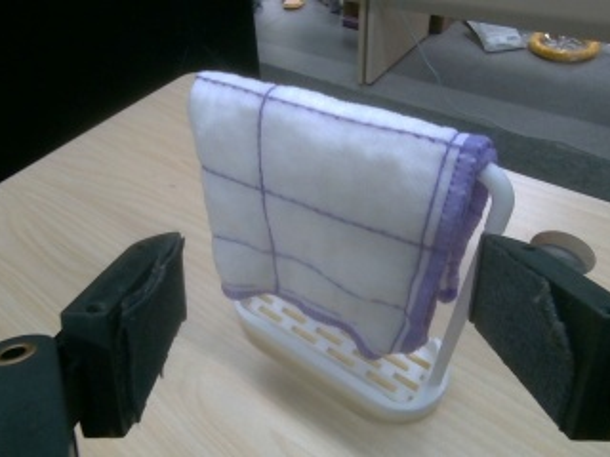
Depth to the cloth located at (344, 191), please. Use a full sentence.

Relative to the camera, the cloth located at (344, 191) sits at a depth of 170mm.

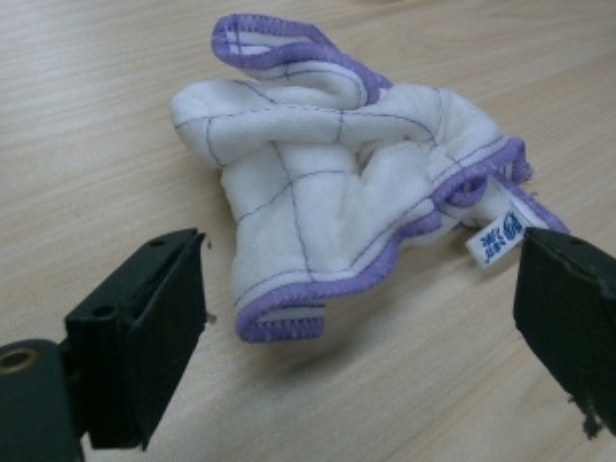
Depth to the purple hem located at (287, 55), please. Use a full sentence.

Relative to the camera, the purple hem located at (287, 55) sits at a depth of 155mm.

